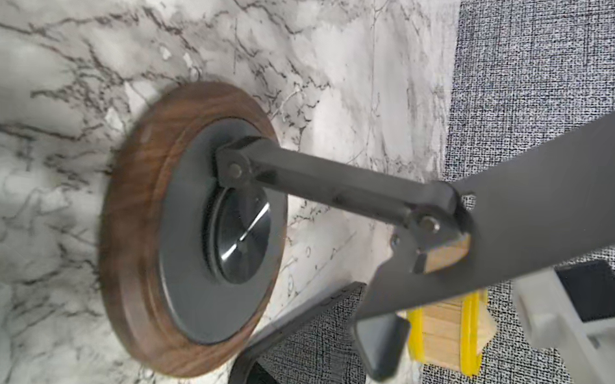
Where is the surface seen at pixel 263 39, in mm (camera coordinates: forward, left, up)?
(172, 18, 58)

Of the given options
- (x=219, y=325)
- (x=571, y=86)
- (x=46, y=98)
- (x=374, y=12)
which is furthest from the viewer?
(x=571, y=86)

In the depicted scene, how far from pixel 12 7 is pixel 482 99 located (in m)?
0.67

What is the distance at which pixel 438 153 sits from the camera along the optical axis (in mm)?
553

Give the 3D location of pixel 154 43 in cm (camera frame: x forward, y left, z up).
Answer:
(12.0, 4.4, 4.0)

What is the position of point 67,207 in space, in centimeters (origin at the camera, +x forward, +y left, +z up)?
(10.0, 5.7, -0.3)

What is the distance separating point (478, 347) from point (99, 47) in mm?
455

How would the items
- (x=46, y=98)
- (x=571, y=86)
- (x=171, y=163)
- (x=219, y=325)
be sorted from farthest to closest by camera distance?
1. (x=571, y=86)
2. (x=219, y=325)
3. (x=171, y=163)
4. (x=46, y=98)

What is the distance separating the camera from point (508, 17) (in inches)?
26.53

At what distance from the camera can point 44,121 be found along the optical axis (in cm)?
9.2

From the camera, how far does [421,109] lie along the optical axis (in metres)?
0.45

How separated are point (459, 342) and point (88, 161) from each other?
1.345 feet

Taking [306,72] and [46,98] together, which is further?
[306,72]

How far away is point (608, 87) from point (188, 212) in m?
0.66

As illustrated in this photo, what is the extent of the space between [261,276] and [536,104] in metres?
0.60

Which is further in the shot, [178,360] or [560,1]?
[560,1]

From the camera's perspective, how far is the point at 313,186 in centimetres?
12.3

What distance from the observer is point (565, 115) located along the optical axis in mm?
621

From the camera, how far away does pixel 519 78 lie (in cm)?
65.1

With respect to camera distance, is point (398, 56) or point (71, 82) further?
point (398, 56)

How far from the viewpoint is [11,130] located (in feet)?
0.28

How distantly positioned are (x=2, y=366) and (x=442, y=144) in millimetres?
545

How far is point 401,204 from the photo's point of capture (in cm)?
11.2
